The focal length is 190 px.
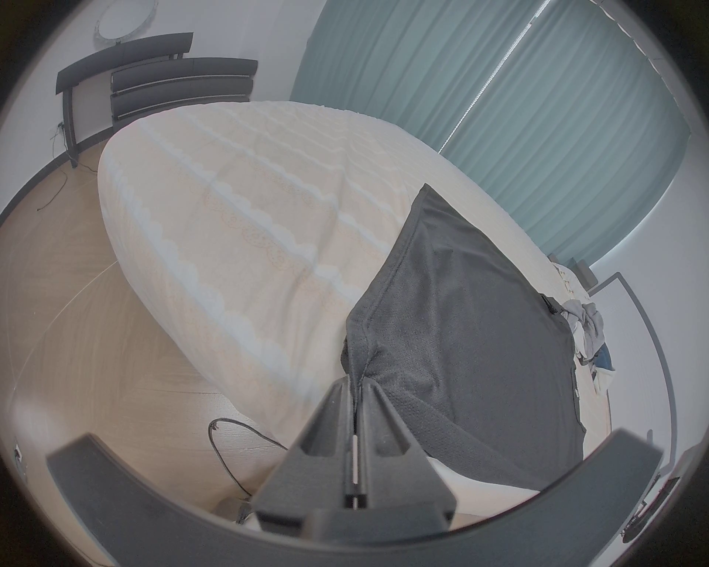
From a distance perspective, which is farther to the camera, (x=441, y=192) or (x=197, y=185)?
(x=441, y=192)

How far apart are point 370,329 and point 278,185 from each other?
179 millimetres

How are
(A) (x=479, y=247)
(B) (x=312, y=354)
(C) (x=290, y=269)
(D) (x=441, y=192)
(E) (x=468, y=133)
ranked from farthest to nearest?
1. (E) (x=468, y=133)
2. (D) (x=441, y=192)
3. (A) (x=479, y=247)
4. (C) (x=290, y=269)
5. (B) (x=312, y=354)

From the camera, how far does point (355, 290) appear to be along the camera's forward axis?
15.8cm

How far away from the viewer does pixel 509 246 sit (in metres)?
0.480

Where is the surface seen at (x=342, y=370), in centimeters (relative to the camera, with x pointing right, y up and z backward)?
(-0.8, -5.7, -12.0)

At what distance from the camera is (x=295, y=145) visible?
0.882ft

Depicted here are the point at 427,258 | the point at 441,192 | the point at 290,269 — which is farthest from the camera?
the point at 441,192

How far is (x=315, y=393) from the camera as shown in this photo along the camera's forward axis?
11.1 centimetres

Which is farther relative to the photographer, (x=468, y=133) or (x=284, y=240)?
(x=468, y=133)

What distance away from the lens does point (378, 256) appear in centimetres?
19.3

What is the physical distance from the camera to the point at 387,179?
12.41 inches

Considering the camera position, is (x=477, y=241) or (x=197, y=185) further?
(x=477, y=241)

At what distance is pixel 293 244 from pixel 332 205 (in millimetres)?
77

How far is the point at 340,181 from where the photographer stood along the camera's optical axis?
0.781ft

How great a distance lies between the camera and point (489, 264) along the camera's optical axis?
29.8cm

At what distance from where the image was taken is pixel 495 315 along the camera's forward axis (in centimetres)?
22.9

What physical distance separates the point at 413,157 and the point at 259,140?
1.633 ft

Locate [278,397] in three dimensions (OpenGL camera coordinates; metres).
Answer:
(-0.048, -0.072, -0.106)

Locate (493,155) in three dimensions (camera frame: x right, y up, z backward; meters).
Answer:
(1.041, 0.959, -1.055)

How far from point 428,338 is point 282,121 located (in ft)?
1.546

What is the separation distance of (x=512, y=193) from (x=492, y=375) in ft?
5.437

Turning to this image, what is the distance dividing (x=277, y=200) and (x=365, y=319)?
0.144 metres
